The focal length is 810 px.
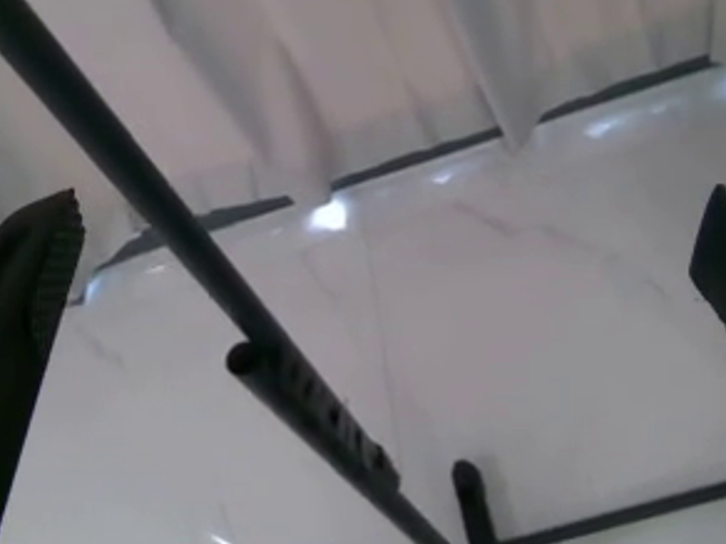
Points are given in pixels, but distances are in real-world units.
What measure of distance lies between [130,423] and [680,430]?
35.36 inches

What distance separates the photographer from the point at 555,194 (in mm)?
1395

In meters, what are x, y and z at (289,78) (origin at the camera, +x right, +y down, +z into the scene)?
(-0.125, -0.330, 1.359)

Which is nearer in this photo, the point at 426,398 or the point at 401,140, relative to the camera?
the point at 426,398

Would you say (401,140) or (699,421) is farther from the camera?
(401,140)

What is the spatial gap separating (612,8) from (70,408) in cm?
119.4

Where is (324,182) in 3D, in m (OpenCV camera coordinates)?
(-0.073, -0.169, 1.519)

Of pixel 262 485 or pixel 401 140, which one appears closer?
pixel 262 485

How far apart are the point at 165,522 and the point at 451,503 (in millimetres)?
469

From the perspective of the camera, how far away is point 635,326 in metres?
1.225

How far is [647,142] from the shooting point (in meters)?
1.389

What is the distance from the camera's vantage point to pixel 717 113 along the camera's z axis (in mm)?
1375

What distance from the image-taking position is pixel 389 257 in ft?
4.725

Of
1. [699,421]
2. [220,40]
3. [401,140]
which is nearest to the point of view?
[699,421]

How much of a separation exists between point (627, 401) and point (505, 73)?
570mm

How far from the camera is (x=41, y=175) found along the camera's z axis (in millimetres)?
1461

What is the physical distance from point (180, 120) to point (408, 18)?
1.419ft

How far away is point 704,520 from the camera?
105.4cm

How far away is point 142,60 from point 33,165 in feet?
1.095

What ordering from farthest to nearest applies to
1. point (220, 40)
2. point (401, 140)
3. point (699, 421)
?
point (401, 140)
point (220, 40)
point (699, 421)

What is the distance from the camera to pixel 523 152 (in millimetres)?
1462

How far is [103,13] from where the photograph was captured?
3.885 ft

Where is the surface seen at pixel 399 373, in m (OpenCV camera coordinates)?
(0.058, 0.164, 1.315)
